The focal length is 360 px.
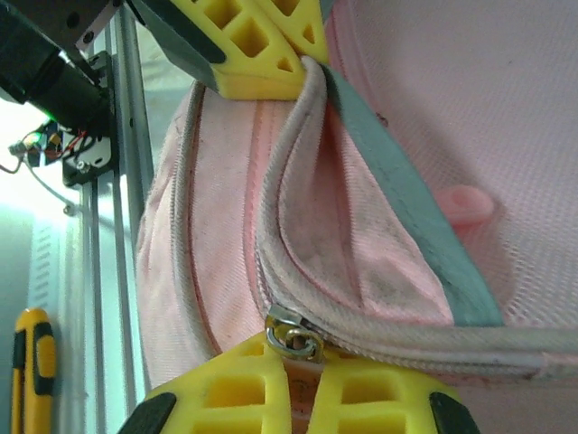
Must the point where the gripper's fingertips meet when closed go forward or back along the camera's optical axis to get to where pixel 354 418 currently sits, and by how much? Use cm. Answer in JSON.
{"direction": "back", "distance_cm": 3.6}

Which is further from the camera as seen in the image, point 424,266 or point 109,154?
point 109,154

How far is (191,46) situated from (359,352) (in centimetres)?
10.2

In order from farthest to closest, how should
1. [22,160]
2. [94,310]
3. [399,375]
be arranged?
[22,160]
[94,310]
[399,375]

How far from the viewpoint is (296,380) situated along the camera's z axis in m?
0.074

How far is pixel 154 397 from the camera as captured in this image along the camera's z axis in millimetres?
63

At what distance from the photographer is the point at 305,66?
0.405 feet

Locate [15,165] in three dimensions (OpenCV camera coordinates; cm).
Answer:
(-35.1, -7.2, 45.1)

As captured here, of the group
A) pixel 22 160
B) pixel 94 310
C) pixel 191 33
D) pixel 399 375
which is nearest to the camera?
pixel 399 375

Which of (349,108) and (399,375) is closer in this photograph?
(399,375)

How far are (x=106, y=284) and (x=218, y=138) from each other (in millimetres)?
252

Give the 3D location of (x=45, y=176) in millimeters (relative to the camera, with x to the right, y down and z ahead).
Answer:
(-290, -52, 419)

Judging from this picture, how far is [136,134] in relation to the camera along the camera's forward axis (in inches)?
15.42

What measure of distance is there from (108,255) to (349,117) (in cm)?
30.5

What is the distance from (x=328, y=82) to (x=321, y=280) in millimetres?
74

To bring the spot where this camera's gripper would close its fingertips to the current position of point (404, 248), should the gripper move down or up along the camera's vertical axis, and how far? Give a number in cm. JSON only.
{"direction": "up", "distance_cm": 2.9}

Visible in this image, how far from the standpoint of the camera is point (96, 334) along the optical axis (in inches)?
12.15

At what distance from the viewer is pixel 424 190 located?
9.4 cm

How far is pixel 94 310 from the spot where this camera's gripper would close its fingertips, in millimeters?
291

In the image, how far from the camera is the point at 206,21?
111 millimetres

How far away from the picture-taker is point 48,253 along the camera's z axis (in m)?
0.368

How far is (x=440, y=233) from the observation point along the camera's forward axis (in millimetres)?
86

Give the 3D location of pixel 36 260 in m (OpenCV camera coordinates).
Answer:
(-0.266, 0.042, 0.370)

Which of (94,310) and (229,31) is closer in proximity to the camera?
(229,31)

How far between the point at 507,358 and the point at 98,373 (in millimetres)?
316

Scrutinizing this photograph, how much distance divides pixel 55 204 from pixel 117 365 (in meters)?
0.210

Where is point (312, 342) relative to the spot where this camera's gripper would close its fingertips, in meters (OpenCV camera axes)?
(0.004, -0.008, -0.014)
